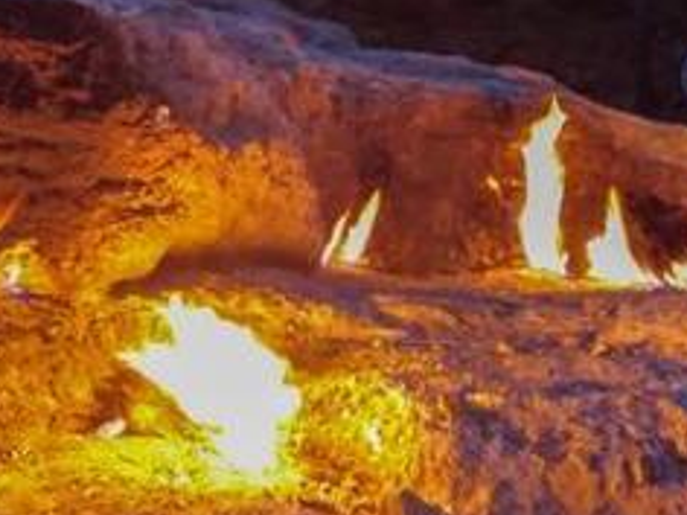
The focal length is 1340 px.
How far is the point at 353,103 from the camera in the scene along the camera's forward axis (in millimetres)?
6130

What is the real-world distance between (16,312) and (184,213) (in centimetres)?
68

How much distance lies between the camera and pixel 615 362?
4.05 meters

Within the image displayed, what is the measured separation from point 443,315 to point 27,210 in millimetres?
1441

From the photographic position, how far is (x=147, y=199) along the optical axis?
4.67 metres

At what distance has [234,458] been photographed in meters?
4.25

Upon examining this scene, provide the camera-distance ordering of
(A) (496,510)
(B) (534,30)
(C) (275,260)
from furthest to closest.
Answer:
(B) (534,30) → (C) (275,260) → (A) (496,510)

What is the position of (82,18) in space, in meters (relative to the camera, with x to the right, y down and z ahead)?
(-0.87, -0.80, 4.41)

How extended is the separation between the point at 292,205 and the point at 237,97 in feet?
1.52

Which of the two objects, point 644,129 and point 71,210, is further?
point 644,129

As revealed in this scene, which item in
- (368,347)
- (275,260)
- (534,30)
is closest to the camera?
(368,347)

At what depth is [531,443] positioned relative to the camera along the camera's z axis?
12.0ft

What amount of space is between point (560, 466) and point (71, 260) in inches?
74.0

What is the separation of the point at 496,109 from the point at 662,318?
2230 mm

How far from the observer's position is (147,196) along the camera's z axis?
467cm

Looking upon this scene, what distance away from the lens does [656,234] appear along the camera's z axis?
659 cm

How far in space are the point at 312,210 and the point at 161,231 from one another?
0.71 metres

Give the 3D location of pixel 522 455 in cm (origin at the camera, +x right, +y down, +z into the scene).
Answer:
(47, 52, 363)

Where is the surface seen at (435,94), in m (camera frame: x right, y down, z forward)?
(0.44, -0.78, 6.38)

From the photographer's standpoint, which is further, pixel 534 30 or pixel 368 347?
pixel 534 30

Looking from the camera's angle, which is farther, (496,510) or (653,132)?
(653,132)

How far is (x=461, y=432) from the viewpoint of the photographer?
12.3ft

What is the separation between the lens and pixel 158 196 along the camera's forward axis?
15.4ft
